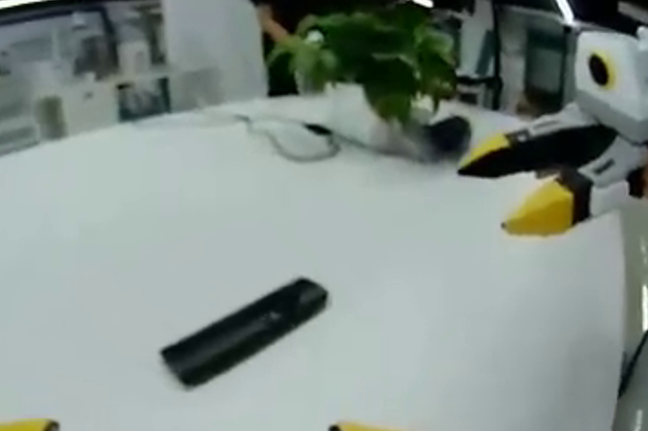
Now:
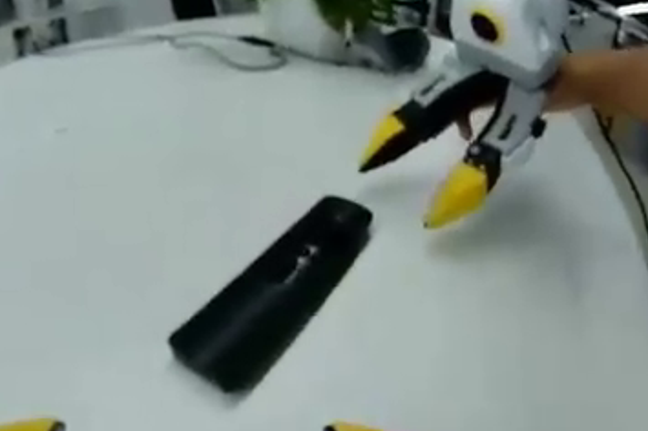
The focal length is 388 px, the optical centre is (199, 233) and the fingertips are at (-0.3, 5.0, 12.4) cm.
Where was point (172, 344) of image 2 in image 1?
[163, 355]
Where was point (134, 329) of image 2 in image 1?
[136, 350]
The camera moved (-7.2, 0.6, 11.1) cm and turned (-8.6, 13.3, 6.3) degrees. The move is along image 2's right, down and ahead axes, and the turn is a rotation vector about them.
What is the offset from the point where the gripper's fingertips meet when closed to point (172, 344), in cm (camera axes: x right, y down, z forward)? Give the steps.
Match in image 1: (163, 355)
Lens distortion: small
With the camera's turn undone = (163, 355) rotated by (8.6, -13.3, -6.3) degrees = (82, 306)
Shift in x = 82 - 172 = -90 px
Pixels from centre = 82 - 199 = -117 px
Depth = (focal length * move right - pixels from centre * move ahead) / shift = (388 * (-7.2) - (-117) * 11.1) / (-90) = (-2793.6 - (-1298.7)) / (-90) = -1494.9 / (-90) = 16.6 cm
Right of the camera ≈ -1.2 cm
Down from the camera ≈ 4.9 cm
Offset = (right, down, depth) - fingertips = (-1.2, 4.9, 16.6) - (-0.3, 5.0, 12.4) = (-0.9, -0.1, 4.2) cm
Would the fingertips close on that exact spot? no
